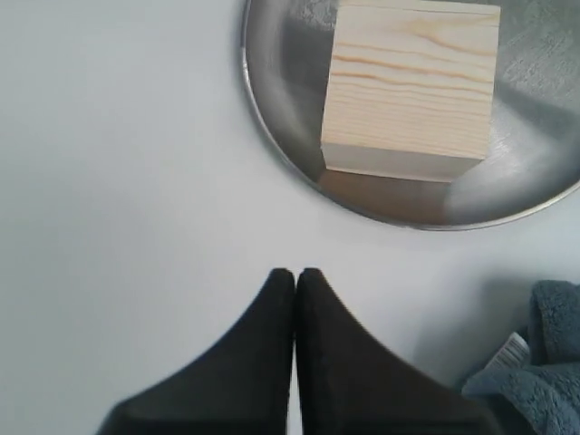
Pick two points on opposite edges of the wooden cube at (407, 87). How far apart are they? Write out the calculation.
Actual size: about 7.8 cm
Edges: (329, 80), (492, 96)
Size in pixels = sqrt((492 - 329)^2 + (96 - 80)^2) = 164 px
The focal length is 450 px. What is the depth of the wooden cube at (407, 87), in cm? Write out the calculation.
Depth = focal length * actual size / size in pixels = 450 * 7.8 / 164 = 21.4 cm
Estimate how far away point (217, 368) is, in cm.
6.9
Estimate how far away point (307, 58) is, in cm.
30.9
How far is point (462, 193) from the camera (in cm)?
28.4
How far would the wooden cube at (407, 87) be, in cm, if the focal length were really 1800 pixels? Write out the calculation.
Depth = focal length * actual size / size in pixels = 1800 * 7.8 / 164 = 85.6 cm
